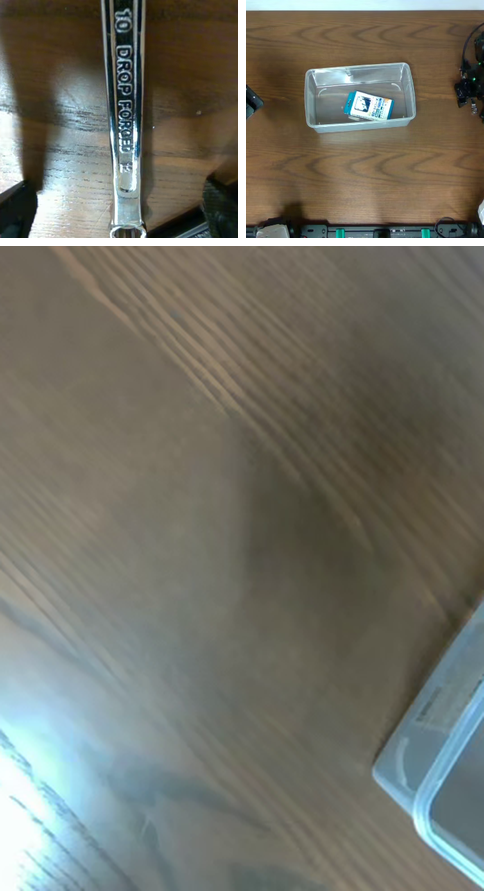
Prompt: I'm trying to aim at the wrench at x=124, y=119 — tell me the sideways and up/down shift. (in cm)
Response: 0.3 right, 4.3 up

